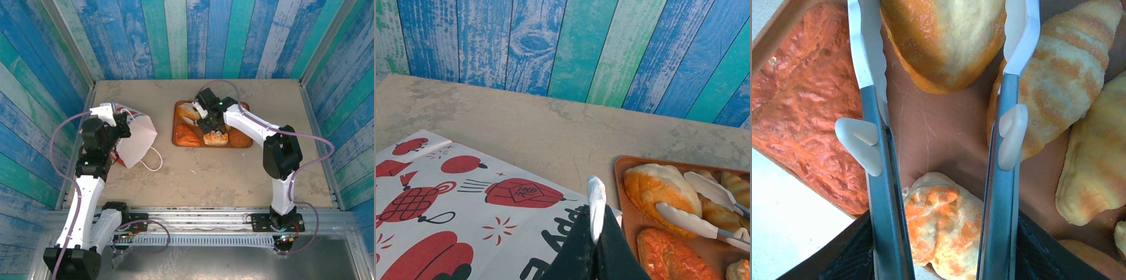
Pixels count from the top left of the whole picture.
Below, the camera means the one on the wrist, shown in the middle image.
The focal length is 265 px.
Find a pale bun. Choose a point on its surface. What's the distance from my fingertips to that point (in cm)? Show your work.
Where the fingertips would meet: at (595, 218), depth ≈ 9.5 cm
Pale bun: at (656, 185), depth ≈ 42.0 cm
Ahead = object depth - fingertip depth = 42.0 - 9.5 = 32.5 cm
Right of the fingertips ≈ 10.0 cm
Down from the fingertips ≈ 5.8 cm
Total distance = √(ahead² + right² + down²) = √(32.5² + 10.0² + 5.8²) = 34.5 cm
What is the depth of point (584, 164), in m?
0.48
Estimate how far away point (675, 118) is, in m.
0.69
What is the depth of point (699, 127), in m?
0.69
